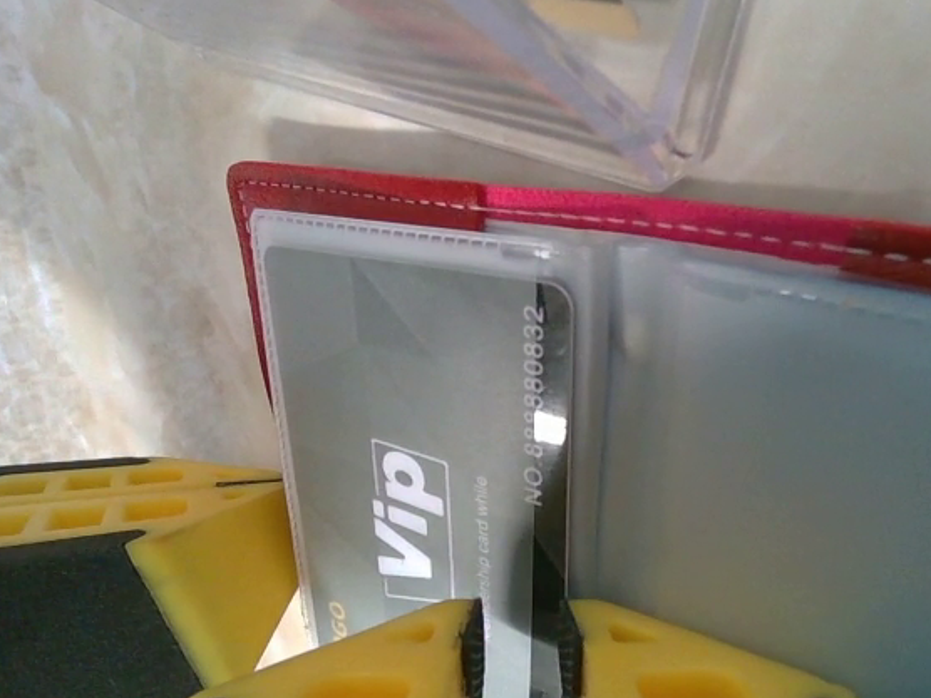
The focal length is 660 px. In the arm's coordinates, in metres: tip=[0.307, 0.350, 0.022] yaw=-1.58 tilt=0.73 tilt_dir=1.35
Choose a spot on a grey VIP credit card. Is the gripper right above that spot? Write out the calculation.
Grey VIP credit card: at (426, 375)
Where the gripper would land: (526, 629)
Gap right in the picture ≈ -0.015 m
Gap up in the picture ≈ 0.036 m
Picture right, in the arm's axes = (cos(yaw), sin(yaw)) = (cos(-1.58), sin(-1.58)) = (-0.009, -1.000)
Picture up, in the arm's axes = (-sin(yaw), cos(yaw)) = (1.000, -0.009)
Move = gap right × picture right + gap up × picture up = -0.015 × (-0.009, -1.000) + 0.036 × (1.000, -0.009) = (0.036, 0.015) m
Goal = tip + move = (0.307, 0.350) + (0.036, 0.015) = (0.343, 0.365) m
Distance to move = √(0.036² + 0.015²) = 0.039 m
Lined up (within 0.02 m)? 0.039 ≥ 0.02, so no
